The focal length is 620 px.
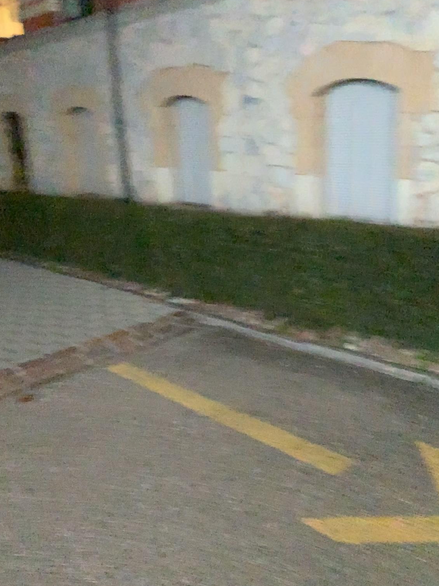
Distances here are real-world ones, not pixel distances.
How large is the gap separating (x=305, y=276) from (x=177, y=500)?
187 cm

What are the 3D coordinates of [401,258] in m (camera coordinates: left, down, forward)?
(-1.03, -0.19, 3.49)

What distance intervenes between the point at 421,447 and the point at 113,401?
5.68 ft

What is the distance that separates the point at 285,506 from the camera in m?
2.45

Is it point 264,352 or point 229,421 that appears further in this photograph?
point 264,352

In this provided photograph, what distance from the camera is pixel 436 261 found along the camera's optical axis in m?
3.37

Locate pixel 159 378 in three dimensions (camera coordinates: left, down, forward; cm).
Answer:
(37, 53, 383)

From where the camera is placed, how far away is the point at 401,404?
3237mm

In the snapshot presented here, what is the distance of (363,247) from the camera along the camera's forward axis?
3624 mm

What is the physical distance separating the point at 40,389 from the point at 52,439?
70cm

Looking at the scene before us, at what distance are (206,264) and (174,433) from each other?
168 centimetres

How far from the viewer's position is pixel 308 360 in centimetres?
388

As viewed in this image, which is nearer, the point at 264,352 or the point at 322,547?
the point at 322,547

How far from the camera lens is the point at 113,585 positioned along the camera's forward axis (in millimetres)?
2118

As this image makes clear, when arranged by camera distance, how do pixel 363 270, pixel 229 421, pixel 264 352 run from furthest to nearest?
pixel 264 352
pixel 363 270
pixel 229 421

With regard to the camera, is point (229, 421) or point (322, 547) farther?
point (229, 421)

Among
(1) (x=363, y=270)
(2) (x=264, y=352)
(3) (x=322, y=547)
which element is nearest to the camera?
(3) (x=322, y=547)

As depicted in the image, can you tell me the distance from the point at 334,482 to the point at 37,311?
10.3 ft

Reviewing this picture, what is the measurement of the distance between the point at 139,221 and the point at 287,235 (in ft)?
5.01

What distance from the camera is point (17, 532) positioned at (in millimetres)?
2468

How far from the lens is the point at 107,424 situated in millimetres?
3321

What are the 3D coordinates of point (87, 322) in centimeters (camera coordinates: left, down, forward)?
(102, 23, 476)

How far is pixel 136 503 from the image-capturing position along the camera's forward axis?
8.45 feet
